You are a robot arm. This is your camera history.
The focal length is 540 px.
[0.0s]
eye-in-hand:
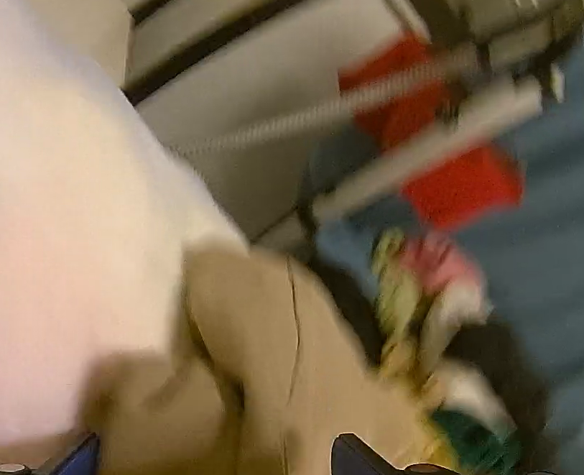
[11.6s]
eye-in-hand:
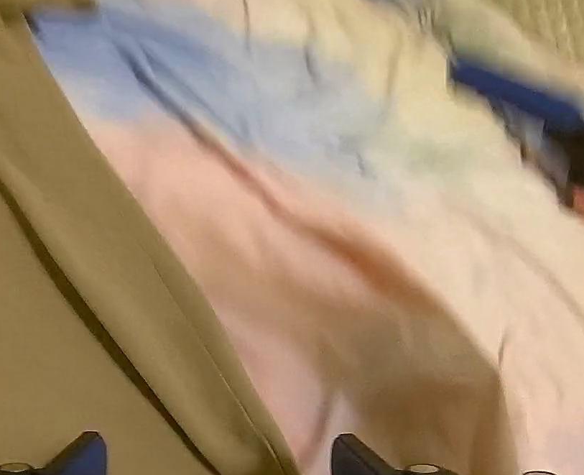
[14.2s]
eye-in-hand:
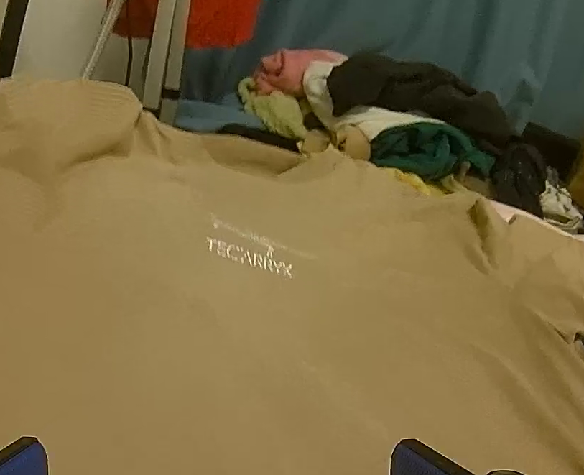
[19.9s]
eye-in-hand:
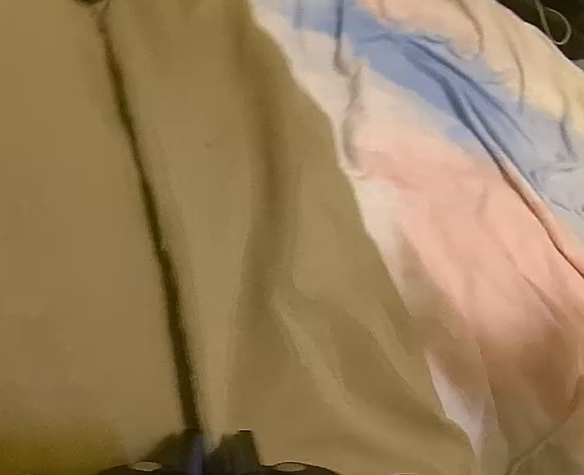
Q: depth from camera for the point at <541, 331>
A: approximately 284 millimeters
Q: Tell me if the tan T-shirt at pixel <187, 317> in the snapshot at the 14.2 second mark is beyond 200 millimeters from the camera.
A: yep
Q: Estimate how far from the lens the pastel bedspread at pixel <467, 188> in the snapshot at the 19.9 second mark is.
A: approximately 347 millimeters
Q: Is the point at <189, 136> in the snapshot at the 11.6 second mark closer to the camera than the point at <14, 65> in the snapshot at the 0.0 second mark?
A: nope
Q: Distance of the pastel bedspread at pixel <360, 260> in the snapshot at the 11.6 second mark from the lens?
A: approximately 302 millimeters
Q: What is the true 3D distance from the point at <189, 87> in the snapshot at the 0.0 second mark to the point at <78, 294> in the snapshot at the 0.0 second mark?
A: approximately 1244 millimeters
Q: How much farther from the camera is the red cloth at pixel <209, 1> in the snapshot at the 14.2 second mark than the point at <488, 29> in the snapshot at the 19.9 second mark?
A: 445 millimeters
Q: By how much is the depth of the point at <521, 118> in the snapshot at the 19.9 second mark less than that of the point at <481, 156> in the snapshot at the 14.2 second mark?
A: 736 millimeters
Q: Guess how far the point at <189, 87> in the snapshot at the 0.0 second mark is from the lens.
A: approximately 1341 millimeters
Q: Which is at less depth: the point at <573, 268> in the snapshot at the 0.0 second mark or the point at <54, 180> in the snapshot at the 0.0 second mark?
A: the point at <54, 180> in the snapshot at the 0.0 second mark
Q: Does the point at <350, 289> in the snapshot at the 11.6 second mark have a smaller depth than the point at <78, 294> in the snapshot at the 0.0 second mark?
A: nope
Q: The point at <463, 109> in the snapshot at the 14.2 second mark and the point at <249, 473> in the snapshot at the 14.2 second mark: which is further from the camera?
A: the point at <463, 109> in the snapshot at the 14.2 second mark
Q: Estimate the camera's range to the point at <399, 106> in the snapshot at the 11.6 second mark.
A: approximately 542 millimeters
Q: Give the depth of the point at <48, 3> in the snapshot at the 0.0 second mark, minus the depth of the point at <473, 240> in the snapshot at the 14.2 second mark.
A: 283 millimeters
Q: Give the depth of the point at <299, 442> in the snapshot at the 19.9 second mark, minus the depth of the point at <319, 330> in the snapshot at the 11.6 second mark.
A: -88 millimeters
